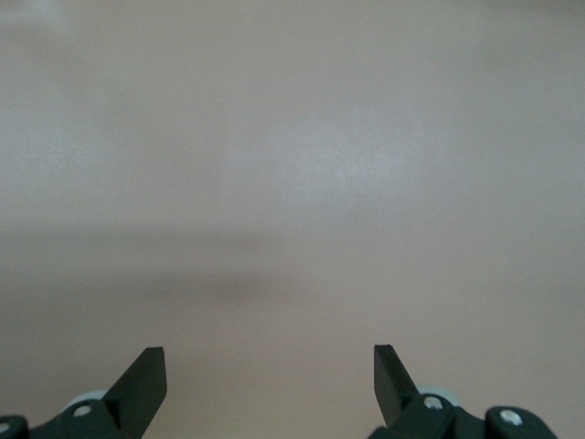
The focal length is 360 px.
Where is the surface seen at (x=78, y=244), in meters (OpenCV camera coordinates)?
(-0.377, 0.041, 0.611)

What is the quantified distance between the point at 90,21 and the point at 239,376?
66.1 centimetres

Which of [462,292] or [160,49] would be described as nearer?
[160,49]

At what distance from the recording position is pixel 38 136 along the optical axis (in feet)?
1.950

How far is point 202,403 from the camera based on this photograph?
0.642m

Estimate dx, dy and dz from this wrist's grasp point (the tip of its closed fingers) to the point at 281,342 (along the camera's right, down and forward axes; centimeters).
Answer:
(-1.4, 15.9, 47.2)

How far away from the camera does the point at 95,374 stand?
63.1cm

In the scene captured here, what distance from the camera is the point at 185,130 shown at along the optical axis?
0.600 meters

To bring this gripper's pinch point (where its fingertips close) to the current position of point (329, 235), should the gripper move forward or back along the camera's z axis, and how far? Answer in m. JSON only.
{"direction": "forward", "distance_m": 0.458}

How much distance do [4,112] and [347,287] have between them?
657mm

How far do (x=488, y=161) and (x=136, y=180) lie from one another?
61.2cm

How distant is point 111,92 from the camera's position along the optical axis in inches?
23.32

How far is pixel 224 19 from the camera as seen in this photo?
58.7cm

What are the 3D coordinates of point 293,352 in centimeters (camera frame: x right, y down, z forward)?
(-0.2, 23.8, 63.8)

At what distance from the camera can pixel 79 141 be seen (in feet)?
1.959

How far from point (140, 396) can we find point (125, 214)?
1.786 feet

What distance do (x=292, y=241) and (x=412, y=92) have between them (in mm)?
330

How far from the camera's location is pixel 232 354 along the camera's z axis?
63.6 cm

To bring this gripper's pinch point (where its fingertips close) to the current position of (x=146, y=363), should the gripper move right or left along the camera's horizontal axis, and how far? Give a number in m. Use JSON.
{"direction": "left", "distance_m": 0.046}

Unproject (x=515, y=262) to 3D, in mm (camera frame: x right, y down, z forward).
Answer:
(399, 76, 632)

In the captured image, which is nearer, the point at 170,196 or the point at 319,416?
the point at 170,196

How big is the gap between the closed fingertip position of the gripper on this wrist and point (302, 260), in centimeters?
46.1

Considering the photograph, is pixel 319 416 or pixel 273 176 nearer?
pixel 273 176

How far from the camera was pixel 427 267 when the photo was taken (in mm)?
631

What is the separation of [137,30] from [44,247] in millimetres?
403
